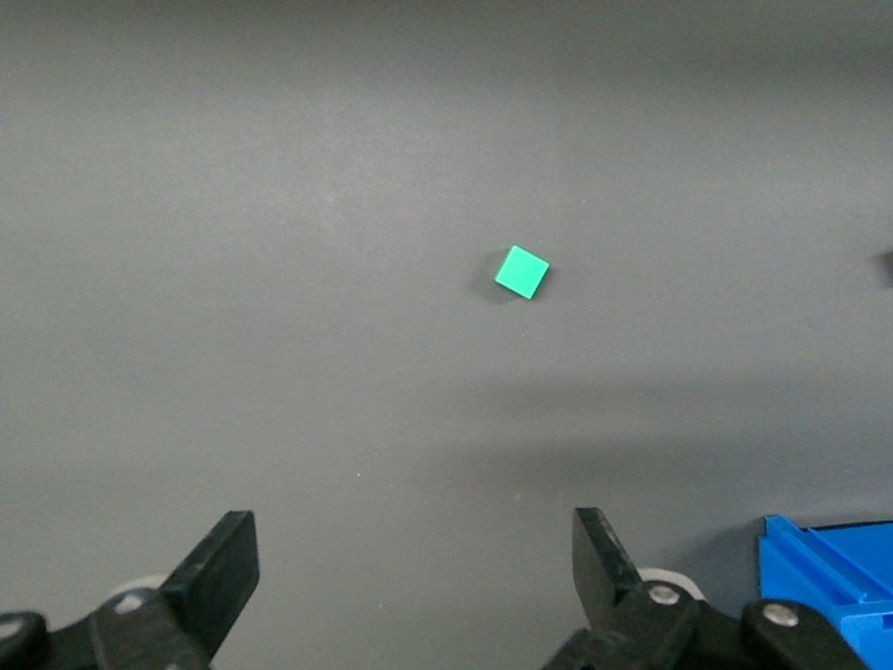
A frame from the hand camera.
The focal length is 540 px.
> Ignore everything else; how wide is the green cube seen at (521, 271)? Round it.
4 cm
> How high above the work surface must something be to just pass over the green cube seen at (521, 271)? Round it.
3 cm
